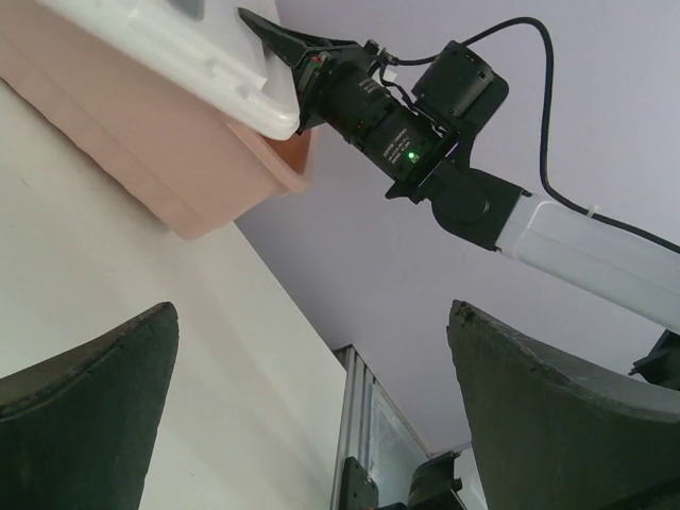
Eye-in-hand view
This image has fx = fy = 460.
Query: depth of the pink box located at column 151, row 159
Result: 39.7 cm
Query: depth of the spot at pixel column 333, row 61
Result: 38.1 cm
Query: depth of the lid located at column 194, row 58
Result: 30.1 cm
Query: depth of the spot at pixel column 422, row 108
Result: 38.3 cm
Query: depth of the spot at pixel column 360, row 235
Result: 68.3 cm
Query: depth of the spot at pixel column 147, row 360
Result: 11.8 cm
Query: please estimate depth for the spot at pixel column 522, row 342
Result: 10.5 cm
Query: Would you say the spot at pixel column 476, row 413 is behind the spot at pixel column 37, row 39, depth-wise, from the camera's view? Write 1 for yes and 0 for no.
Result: 0
